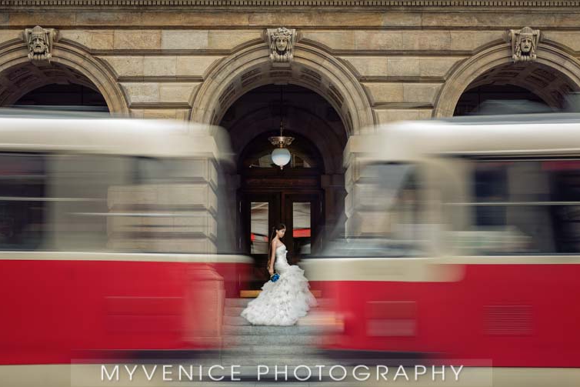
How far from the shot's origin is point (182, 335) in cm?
729

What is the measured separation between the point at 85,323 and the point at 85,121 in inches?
78.9

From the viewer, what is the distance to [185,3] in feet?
45.6

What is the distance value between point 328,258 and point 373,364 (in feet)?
3.80

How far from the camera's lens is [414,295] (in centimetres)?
710

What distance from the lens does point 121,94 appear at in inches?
546

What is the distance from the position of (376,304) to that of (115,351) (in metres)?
2.60

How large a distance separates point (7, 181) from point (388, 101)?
844cm

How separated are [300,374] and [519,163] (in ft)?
18.0

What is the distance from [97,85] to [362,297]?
856 centimetres

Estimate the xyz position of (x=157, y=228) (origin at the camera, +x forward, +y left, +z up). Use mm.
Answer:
(7322, 1332, -347)

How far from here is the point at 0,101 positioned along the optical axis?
49.3 feet

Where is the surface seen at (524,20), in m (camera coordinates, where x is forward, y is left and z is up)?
(14.06, -4.51, 3.33)

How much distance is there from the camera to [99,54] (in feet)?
45.7

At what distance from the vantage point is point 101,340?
716 centimetres

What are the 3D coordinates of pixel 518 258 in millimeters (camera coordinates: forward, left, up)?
(7001, -2173, -623)

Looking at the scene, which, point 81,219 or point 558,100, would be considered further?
point 558,100

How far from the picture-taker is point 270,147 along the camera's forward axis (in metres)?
18.9

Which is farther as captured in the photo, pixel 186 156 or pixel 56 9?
pixel 56 9

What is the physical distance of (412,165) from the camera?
7272 mm

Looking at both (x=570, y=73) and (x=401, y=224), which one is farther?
(x=570, y=73)
